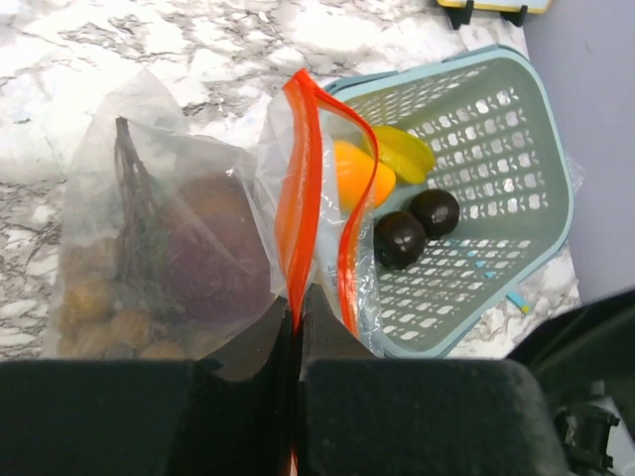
Depth estimate for point (x=144, y=23), please. Answer: Around 34.4 cm
Which is closer: point (x=101, y=213), point (x=571, y=118)? Answer: Point (x=101, y=213)
How much deeper does point (x=607, y=231) sit in the image than point (x=425, y=141)? Answer: Around 21.9 cm
distance from camera to point (x=332, y=77)? Answer: Around 45.1 cm
Need depth of point (x=292, y=300) from the camera. Answer: Around 12.0 cm
Report the point-to-point distance between point (x=425, y=141) and point (x=571, y=118). Answer: Around 39.9 cm
Point (x=101, y=213) and point (x=607, y=231): distance? Answer: Around 78.4 cm
